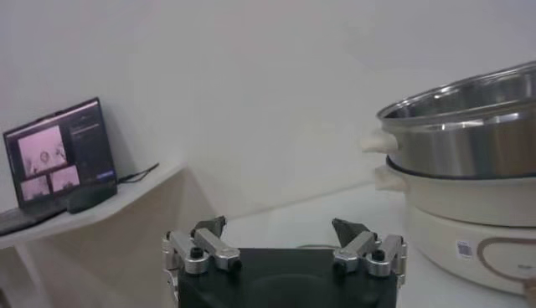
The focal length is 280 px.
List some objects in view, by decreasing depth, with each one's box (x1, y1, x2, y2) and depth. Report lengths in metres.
- black laptop: [0, 98, 117, 235]; 0.831 m
- white electric cooker: [362, 61, 536, 301]; 0.287 m
- stainless steel steamer pot: [362, 61, 536, 179]; 0.271 m

